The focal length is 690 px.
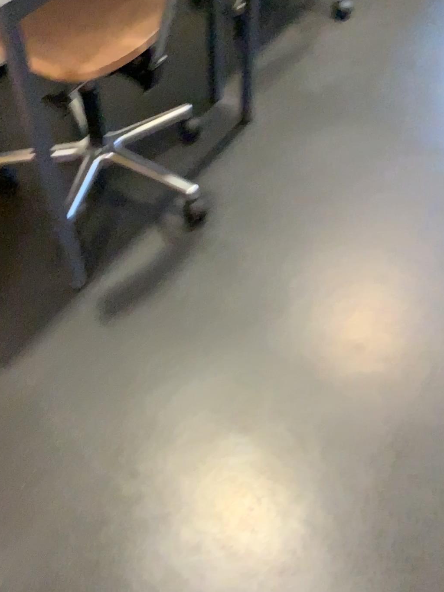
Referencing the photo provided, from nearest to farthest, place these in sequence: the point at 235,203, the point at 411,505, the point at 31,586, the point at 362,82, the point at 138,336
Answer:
the point at 31,586, the point at 411,505, the point at 138,336, the point at 235,203, the point at 362,82

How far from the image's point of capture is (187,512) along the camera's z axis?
50.5 inches

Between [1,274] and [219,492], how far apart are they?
78cm

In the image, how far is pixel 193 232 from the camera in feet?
5.77

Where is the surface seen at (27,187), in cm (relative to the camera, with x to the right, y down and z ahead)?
(-54, -30, 189)

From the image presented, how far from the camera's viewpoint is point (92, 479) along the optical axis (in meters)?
1.33

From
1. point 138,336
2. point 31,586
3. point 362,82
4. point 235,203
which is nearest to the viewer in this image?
point 31,586

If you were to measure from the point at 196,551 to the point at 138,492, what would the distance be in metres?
0.16

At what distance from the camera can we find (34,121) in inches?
80.6

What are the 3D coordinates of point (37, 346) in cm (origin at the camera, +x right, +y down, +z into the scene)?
(-41, 11, 154)

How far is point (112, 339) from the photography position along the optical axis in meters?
1.55

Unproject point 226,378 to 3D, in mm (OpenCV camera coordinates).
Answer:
(8, 175, 1469)

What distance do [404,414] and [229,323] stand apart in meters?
0.42

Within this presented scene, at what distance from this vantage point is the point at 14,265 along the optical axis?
1.70 m

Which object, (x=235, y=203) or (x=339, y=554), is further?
(x=235, y=203)

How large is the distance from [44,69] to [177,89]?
0.81 meters

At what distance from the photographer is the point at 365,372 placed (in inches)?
58.0

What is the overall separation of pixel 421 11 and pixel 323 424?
1.71 meters

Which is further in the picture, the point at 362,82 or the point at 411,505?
the point at 362,82

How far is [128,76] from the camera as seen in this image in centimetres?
209

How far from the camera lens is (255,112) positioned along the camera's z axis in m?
2.09

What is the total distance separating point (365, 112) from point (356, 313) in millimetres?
776

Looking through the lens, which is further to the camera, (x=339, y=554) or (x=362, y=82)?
(x=362, y=82)
